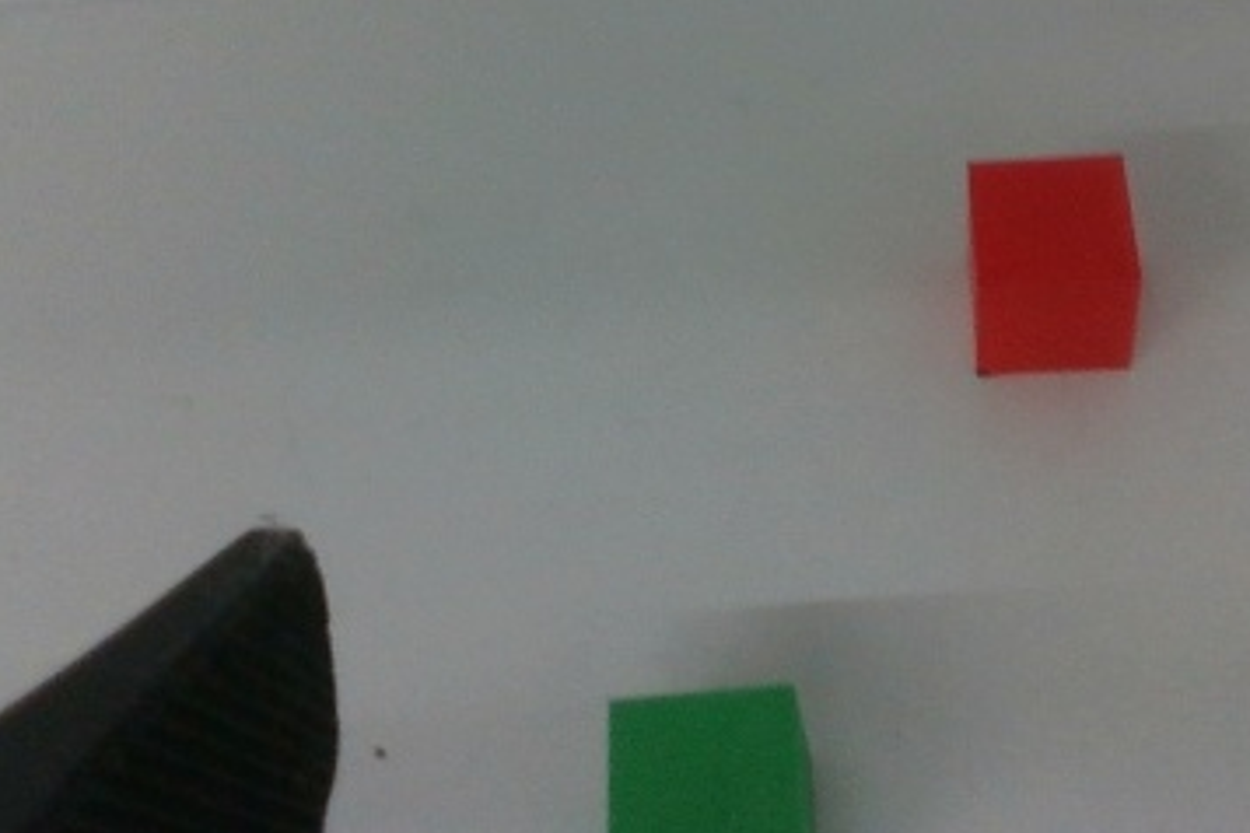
<question>Going by the photo, to move the small matte green cube seen at (709, 750) to where the small matte red cube seen at (1052, 211) is, would you go right or left?</question>
<answer>right</answer>
<question>To head to the small matte green cube seen at (709, 750), should the small matte red cube seen at (1052, 211) move down or up in the image?</question>
<answer>down</answer>
<question>Would the small matte red cube seen at (1052, 211) be too wide for fingers opened to 10 centimeters? Reply YES or NO.</question>
<answer>NO</answer>
